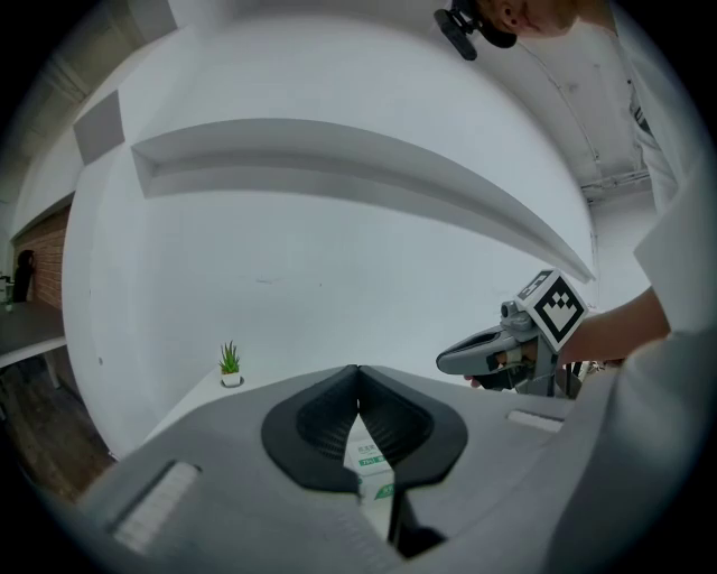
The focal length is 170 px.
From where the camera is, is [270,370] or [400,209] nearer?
[270,370]

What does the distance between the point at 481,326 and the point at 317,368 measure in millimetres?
770

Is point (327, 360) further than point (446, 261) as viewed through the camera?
No

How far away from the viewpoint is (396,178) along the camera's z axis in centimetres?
59.1

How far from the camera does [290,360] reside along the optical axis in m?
0.510

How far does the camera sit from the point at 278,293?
0.501 meters

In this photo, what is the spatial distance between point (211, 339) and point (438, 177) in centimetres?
102.5

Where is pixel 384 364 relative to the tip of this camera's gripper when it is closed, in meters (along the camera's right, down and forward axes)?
(0.092, 0.247, 0.479)

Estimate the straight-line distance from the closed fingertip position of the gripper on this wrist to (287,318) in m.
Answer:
0.464

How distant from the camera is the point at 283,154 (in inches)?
19.13

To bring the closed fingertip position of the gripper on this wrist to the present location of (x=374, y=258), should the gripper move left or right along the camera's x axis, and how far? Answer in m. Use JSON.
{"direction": "right", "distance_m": 0.050}

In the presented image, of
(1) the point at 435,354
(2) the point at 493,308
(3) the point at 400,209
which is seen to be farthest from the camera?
(2) the point at 493,308

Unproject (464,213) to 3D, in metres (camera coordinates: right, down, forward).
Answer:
(0.496, -0.329, 0.679)

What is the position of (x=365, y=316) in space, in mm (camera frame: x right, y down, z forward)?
(27, 111, 569)

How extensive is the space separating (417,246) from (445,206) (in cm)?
24.9

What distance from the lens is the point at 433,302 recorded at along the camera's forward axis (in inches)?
24.98

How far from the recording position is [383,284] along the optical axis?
0.583 m

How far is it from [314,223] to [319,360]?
17.89 inches

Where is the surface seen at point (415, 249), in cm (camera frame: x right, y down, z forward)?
(21.6, -13.1, 61.2)

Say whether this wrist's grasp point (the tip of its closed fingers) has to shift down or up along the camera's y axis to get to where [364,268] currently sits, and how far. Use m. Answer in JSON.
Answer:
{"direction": "up", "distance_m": 0.106}

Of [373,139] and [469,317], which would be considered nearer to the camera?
[373,139]

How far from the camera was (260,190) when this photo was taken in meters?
0.478

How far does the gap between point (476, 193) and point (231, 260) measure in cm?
101.0

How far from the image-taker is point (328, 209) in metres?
0.535

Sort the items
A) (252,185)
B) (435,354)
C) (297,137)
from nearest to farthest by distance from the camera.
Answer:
(297,137)
(252,185)
(435,354)

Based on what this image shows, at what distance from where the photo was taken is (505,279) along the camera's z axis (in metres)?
0.763

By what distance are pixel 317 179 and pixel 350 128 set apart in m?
0.202
